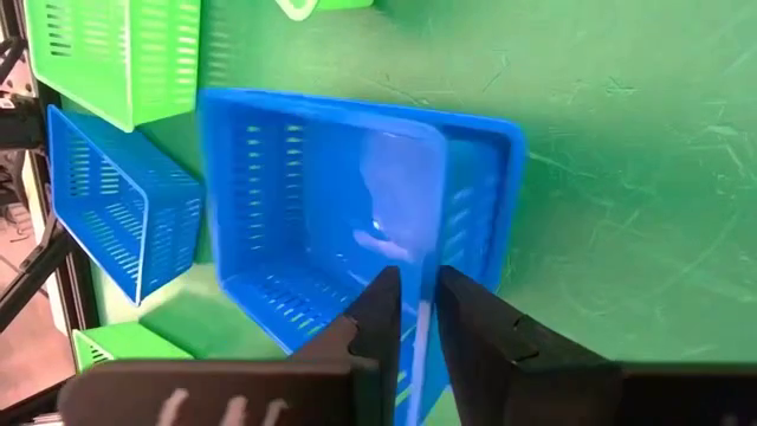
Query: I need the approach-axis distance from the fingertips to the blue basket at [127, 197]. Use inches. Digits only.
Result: 10.5
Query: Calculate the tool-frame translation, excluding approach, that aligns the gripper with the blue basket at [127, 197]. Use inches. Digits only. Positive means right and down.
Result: [-10.4, 2.4]
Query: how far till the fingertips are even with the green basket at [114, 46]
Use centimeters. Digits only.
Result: 27.2
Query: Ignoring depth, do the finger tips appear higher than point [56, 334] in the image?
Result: yes
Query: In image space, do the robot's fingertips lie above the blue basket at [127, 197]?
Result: no
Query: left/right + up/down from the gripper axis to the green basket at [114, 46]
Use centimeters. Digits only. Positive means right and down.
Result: [-24.8, -7.8]
